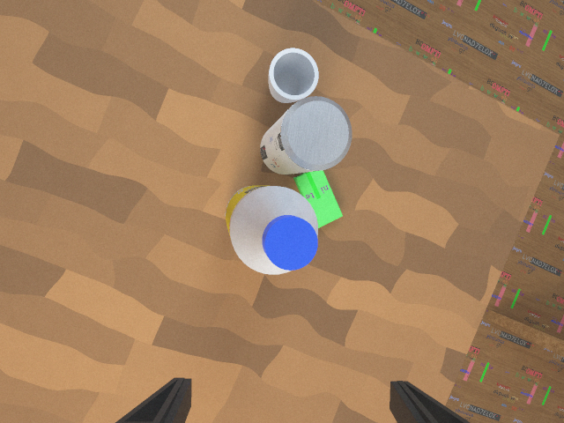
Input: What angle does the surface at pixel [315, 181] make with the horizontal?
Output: 0°
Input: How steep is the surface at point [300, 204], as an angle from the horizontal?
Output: 64°
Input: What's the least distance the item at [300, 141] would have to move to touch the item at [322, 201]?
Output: 0.4 centimeters
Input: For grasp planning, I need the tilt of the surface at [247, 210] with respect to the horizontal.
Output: 65°
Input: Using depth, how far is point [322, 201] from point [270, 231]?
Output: 19.9 centimeters
